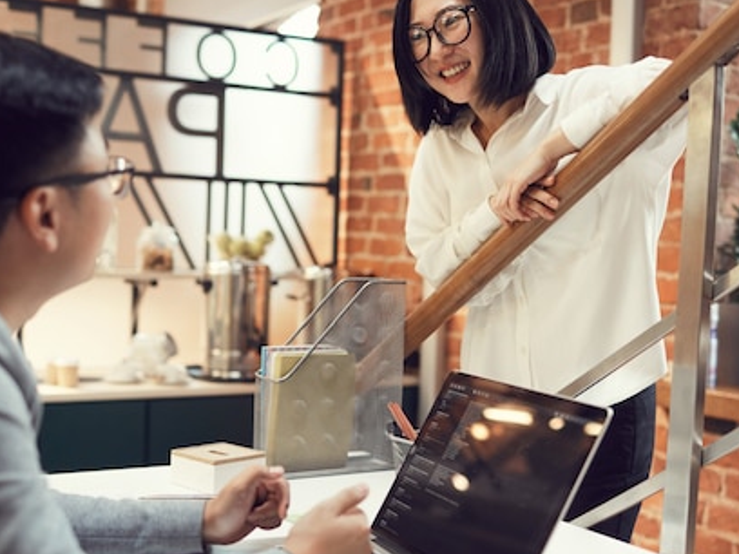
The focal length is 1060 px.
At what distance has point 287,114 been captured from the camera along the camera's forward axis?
4.22 m

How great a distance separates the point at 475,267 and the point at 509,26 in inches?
17.1

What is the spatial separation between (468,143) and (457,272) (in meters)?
0.28

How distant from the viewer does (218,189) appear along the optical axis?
13.6ft

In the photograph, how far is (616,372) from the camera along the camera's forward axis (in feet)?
5.85

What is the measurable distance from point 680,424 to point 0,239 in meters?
0.97

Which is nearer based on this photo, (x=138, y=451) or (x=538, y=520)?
(x=538, y=520)

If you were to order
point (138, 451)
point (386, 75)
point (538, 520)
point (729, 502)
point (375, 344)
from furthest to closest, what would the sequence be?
point (386, 75) → point (138, 451) → point (729, 502) → point (375, 344) → point (538, 520)

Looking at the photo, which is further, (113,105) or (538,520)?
(113,105)

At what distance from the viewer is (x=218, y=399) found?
3.57 metres

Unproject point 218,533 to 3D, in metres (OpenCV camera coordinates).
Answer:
(-0.17, 0.29, 1.22)

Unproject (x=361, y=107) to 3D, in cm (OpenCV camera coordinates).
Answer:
(-3, -69, 429)

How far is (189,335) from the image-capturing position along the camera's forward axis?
4137mm

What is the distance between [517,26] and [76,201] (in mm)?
1156

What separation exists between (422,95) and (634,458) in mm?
754

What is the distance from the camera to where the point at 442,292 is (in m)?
1.84

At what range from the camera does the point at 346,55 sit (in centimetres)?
436

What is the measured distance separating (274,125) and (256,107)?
0.10 m

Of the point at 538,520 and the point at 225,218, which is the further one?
the point at 225,218

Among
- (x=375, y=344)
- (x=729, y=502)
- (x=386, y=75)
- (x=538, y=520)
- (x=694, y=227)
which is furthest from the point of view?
(x=386, y=75)

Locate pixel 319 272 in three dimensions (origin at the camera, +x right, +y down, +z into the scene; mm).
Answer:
(-187, -17, 3981)

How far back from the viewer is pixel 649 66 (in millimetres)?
1767

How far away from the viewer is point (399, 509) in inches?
50.9
